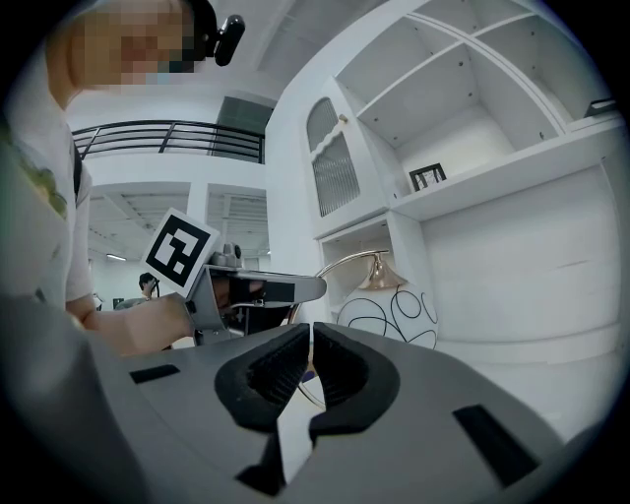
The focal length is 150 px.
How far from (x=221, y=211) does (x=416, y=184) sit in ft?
9.37

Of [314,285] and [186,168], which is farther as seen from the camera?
[186,168]

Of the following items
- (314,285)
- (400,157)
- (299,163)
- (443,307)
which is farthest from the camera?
(299,163)

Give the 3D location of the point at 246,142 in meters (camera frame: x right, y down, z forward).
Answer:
(-1.225, -1.921, 2.183)

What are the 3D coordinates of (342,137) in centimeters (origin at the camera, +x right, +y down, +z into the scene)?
(8.5, -35.6, 40.2)

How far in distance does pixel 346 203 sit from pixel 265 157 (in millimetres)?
2285

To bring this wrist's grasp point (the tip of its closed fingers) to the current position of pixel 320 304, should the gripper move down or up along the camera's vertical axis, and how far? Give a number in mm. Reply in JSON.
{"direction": "down", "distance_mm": 287}

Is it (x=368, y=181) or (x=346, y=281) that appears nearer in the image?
(x=368, y=181)

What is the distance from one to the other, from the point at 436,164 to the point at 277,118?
2.29 meters

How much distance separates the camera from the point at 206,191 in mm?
1507

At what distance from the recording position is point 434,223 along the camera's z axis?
40.4 cm

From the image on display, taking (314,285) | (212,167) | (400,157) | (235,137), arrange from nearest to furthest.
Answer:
(314,285) < (400,157) < (212,167) < (235,137)

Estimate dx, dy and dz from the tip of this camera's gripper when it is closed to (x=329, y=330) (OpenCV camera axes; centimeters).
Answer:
(1.7, 0.2, -1.4)

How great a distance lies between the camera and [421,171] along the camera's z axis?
15.82 inches

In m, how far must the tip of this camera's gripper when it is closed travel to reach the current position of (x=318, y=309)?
0.86

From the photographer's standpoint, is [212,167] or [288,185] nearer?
[288,185]

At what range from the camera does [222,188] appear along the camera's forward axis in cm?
173.8

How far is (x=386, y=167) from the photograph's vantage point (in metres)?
0.36

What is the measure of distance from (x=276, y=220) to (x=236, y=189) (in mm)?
838

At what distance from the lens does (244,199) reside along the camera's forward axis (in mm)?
2209

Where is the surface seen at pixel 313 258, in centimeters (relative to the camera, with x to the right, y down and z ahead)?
(-1.1, 6.1, 102.2)

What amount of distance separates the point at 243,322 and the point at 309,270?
90.4 cm

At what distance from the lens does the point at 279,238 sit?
61.65 inches

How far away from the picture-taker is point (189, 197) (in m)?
1.38

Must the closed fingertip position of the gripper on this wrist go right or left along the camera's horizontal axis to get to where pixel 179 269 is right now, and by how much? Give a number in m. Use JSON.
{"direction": "left", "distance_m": 0.107}

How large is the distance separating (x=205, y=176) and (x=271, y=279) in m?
2.15

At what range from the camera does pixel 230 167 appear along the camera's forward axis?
5.689 ft
